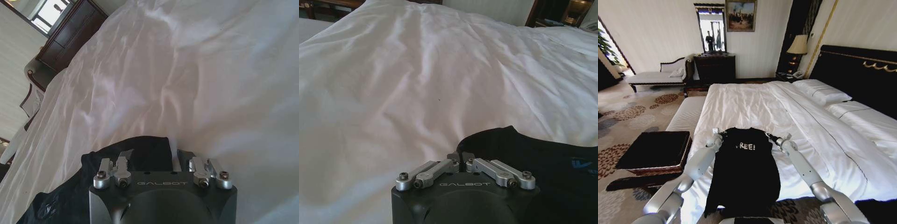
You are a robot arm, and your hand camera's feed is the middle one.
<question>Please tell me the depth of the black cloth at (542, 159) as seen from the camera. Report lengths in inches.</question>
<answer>10.0 inches, roughly.</answer>
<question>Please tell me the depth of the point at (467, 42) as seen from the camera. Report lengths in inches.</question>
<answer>23.0 inches, roughly.</answer>
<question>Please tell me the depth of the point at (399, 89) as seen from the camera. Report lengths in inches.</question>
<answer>12.2 inches, roughly.</answer>
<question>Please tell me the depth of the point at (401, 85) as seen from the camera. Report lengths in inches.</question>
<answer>12.6 inches, roughly.</answer>
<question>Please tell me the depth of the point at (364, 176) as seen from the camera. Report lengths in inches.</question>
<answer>7.3 inches, roughly.</answer>
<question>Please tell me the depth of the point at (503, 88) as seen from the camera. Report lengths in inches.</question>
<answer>16.3 inches, roughly.</answer>
